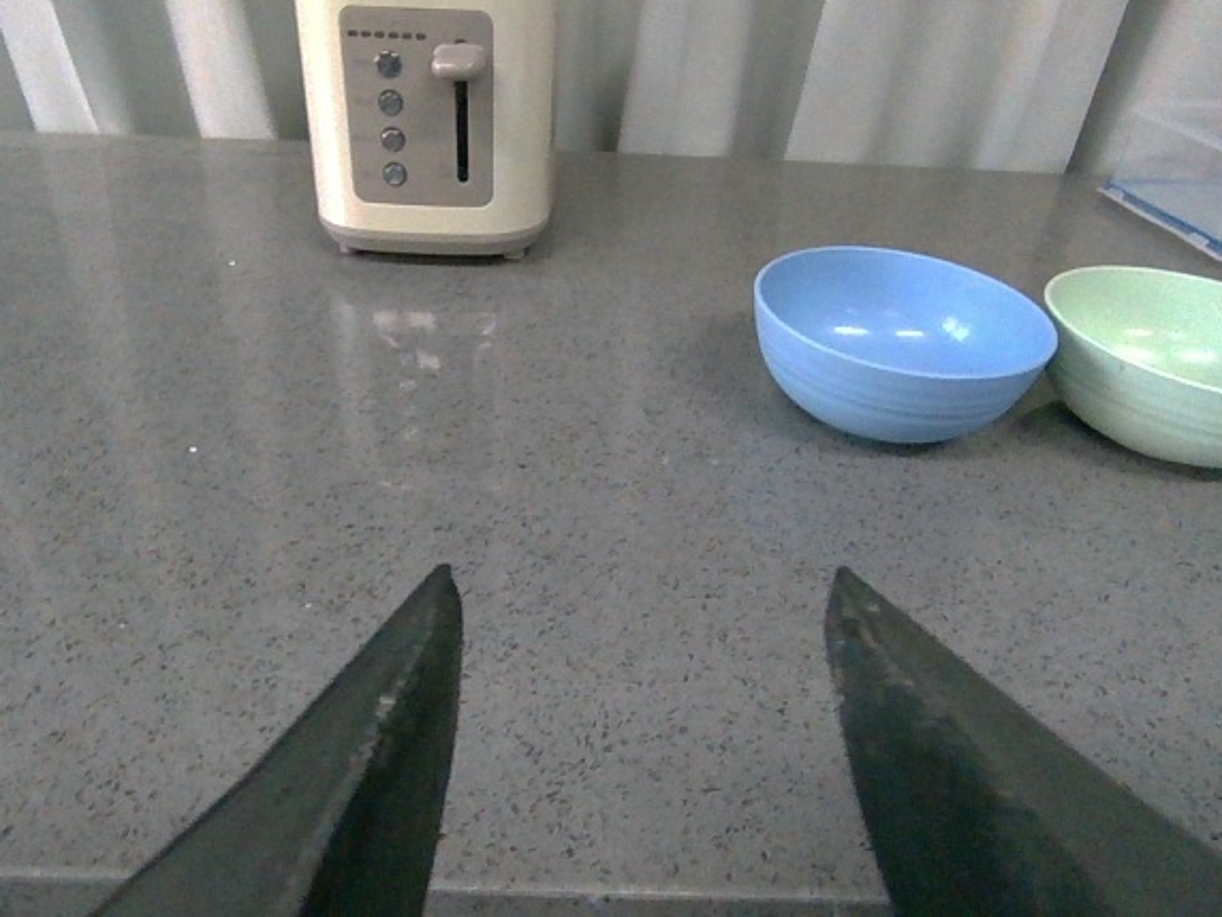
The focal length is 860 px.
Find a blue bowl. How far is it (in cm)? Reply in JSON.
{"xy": [898, 345], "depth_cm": 44.2}
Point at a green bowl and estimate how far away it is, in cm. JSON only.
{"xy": [1163, 415], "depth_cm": 35.6}
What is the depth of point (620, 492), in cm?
35.9
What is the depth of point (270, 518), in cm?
33.8
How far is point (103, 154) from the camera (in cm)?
73.6
